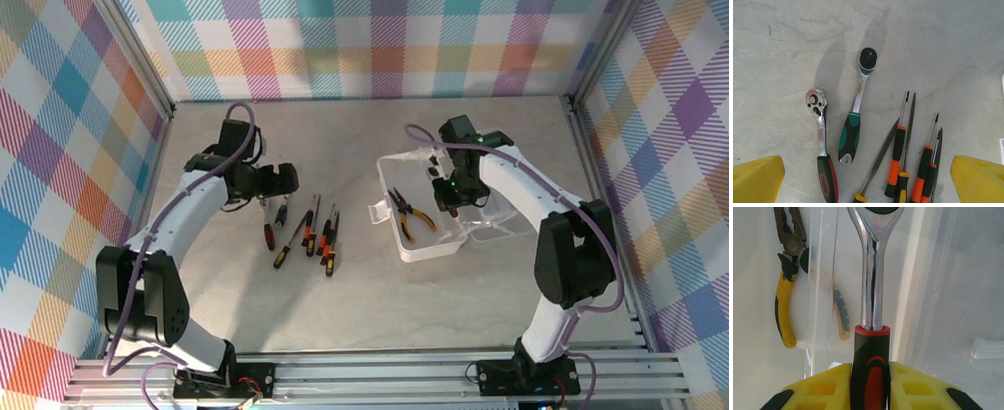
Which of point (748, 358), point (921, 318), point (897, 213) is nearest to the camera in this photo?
point (897, 213)

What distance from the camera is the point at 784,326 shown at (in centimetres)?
17.3

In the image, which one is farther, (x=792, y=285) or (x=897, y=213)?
(x=792, y=285)

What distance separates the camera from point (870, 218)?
0.070m

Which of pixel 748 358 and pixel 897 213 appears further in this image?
pixel 748 358

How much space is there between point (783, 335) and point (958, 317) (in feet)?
0.605

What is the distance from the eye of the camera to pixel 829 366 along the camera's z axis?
0.625ft

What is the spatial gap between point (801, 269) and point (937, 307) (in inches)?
5.62

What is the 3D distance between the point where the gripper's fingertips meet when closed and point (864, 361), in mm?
21

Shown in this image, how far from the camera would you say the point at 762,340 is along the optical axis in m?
0.190

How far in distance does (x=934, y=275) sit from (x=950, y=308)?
3.9 cm

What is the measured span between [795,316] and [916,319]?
0.419ft

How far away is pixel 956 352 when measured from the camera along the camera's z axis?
0.594 feet

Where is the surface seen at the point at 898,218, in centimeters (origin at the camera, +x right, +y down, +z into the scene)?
(1.4, -4.0, 7.3)

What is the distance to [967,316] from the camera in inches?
6.72

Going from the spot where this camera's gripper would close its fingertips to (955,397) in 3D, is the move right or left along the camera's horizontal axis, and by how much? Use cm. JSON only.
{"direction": "right", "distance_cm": 2.9}

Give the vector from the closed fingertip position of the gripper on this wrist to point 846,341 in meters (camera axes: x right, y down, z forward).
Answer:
(-0.023, 0.000, 0.089)

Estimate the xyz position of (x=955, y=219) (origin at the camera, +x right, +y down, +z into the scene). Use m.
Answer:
(0.080, -0.081, 0.149)

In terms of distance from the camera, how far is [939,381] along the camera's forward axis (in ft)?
0.225

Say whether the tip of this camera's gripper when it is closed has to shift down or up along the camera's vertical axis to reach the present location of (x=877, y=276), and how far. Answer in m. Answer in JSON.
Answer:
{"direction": "up", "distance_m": 0.050}

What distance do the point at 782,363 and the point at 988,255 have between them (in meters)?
0.246

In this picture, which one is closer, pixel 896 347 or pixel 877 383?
pixel 877 383

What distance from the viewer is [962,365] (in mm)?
185

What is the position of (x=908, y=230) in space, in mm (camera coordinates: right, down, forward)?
(39, -73, 153)

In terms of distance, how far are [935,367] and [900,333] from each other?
0.059m

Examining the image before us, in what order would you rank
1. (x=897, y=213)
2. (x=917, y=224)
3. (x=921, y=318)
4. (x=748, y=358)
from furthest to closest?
(x=748, y=358) → (x=921, y=318) → (x=917, y=224) → (x=897, y=213)

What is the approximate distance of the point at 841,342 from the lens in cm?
18.2
